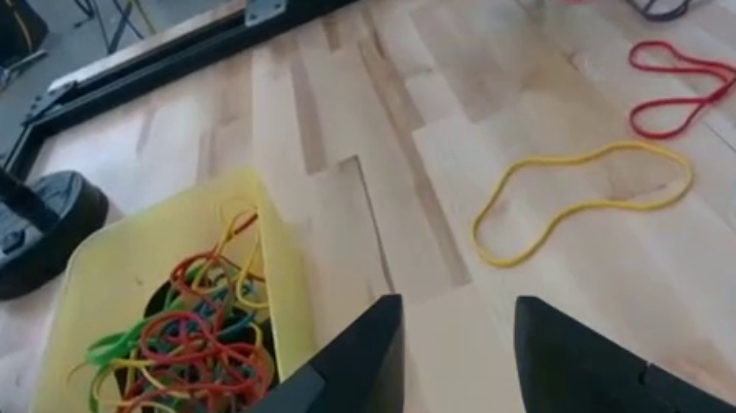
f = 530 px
The spot at (559, 231) appears at a camera distance of 0.291m.
The distance between the lens and the spot at (597, 212) is 0.290m.
Along the depth axis, the spot at (81, 15) lies beyond the spot at (243, 384) by 4.013m.
